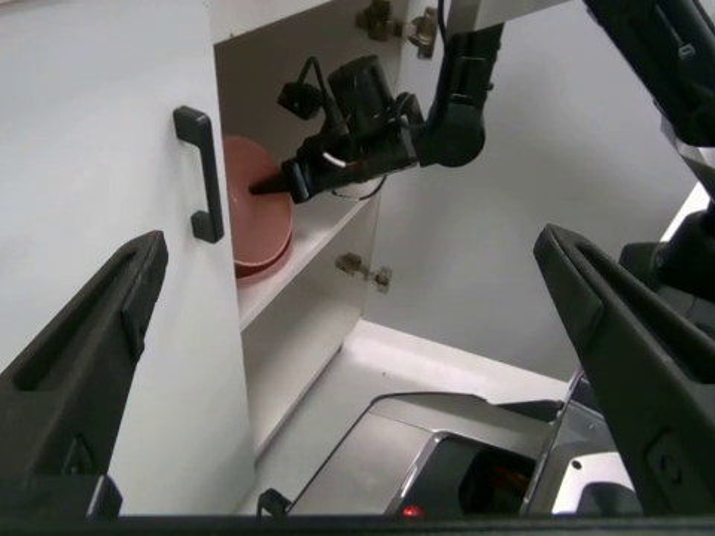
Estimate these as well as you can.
Of the point at (304, 51) and the point at (706, 230), the one with the larger depth is the point at (304, 51).
Of the point at (297, 434) and the point at (416, 431), the one farther from the camera is the point at (297, 434).
From where the picture was taken, the point at (3, 127) is about 19.7 centimetres away.
The point at (289, 146) appears at a camera distance of 80.6 centimetres.
The depth of the point at (464, 81) is 47.8 centimetres.
Measured point to point, the point at (289, 146) and the point at (464, 81) are 39.2 centimetres apart.
Between the point at (416, 431) and the point at (297, 434), the distance is 30.5 centimetres.
